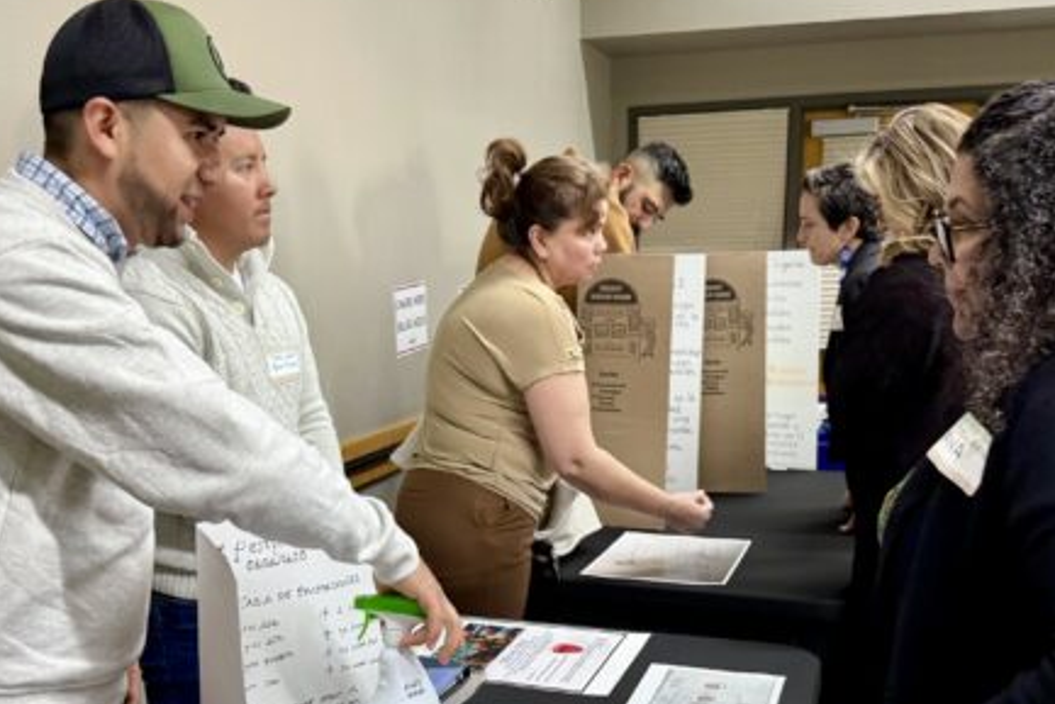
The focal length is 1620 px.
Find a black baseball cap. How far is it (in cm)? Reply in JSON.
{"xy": [144, 64], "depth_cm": 181.1}
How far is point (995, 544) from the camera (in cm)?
167.3
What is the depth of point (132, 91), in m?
1.811
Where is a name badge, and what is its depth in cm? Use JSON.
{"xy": [963, 454], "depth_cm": 172.5}
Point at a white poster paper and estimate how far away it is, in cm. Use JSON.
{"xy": [271, 671], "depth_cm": 191.4}
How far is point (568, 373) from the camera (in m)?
2.801
